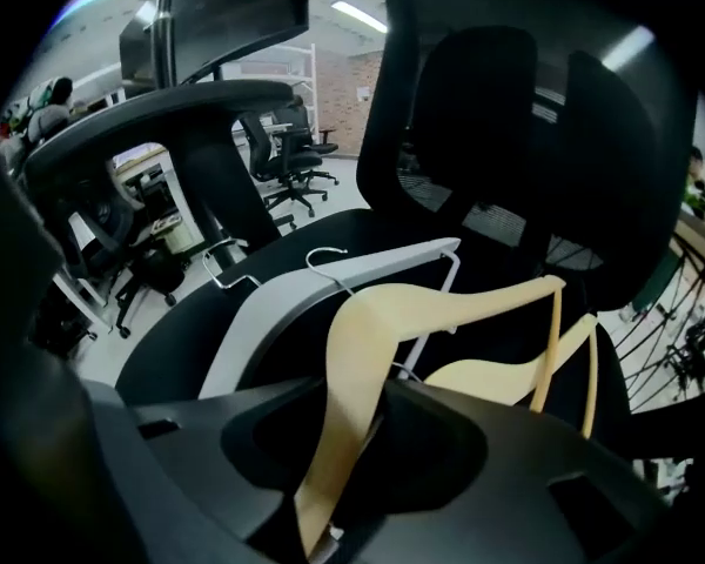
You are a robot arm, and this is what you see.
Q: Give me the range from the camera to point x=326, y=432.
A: 8.0 cm
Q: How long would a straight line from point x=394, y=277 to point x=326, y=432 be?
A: 14.3 cm
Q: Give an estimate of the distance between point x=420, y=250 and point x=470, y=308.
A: 9.7 cm
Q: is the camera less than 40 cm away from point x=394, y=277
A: yes
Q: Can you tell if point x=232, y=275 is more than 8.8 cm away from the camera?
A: yes
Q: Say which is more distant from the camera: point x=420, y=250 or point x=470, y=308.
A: point x=420, y=250
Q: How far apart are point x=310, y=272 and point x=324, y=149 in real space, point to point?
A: 223.1 cm
